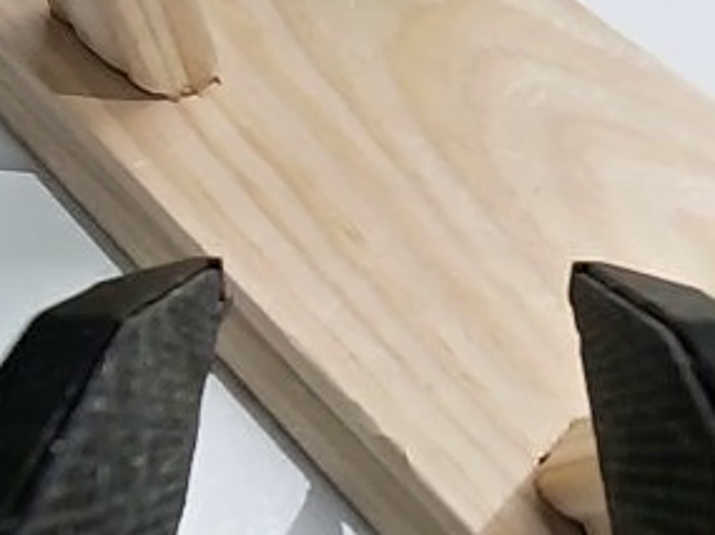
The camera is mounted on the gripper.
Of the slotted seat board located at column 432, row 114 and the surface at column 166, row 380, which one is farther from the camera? the slotted seat board located at column 432, row 114
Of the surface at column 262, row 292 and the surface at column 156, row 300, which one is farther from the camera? the surface at column 262, row 292
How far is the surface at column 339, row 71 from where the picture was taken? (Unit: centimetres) 18.0 cm
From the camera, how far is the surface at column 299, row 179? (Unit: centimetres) 15.7 cm
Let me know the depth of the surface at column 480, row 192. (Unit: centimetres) 16.1 cm
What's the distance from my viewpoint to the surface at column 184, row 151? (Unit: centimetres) 15.7 cm
